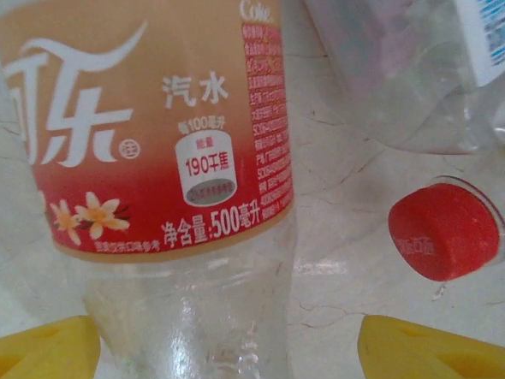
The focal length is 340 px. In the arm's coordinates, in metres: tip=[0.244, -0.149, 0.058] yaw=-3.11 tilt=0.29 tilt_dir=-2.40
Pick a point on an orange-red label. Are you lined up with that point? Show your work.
Orange-red label: at (150, 137)
Spot straight below the gripper: (205, 268)
Gap right in the picture ≈ -0.017 m
Gap up in the picture ≈ 0.056 m
Picture right, in the arm's axes = (cos(yaw), sin(yaw)) = (cos(-3.11), sin(-3.11)) = (-1.000, -0.032)
Picture up, in the arm's axes = (-sin(yaw), cos(yaw)) = (0.032, -1.000)
Move = gap right * picture right + gap up * picture up = -0.017 * (-1.000, -0.032) + 0.056 * (0.032, -1.000) = (0.019, -0.055) m
Goal = tip + move = (0.244, -0.149) + (0.019, -0.055) = (0.263, -0.204) m
Distance to move = sqrt(0.019^2 + (-0.055)^2) = 0.058 m
Lined up (within 0.02 m)? 0.058 >= 0.02, so no
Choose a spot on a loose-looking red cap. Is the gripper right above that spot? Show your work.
Loose-looking red cap: at (442, 231)
Spot straight below the gripper: (205, 268)
Gap right in the picture ≈ 0.064 m
Gap up in the picture ≈ 0.025 m
Picture right, in the arm's axes = (cos(yaw), sin(yaw)) = (cos(-3.11), sin(-3.11)) = (-1.000, -0.032)
Picture up, in the arm's axes = (-sin(yaw), cos(yaw)) = (0.032, -1.000)
Move = gap right * picture right + gap up * picture up = 0.064 * (-1.000, -0.032) + 0.025 * (0.032, -1.000) = (-0.063, -0.027) m
Goal = tip + move = (0.244, -0.149) + (-0.063, -0.027) = (0.181, -0.176) m
Distance to move = sqrt((-0.063)^2 + (-0.027)^2) = 0.069 m
Lined up (within 0.02 m)? 0.069 >= 0.02, so no
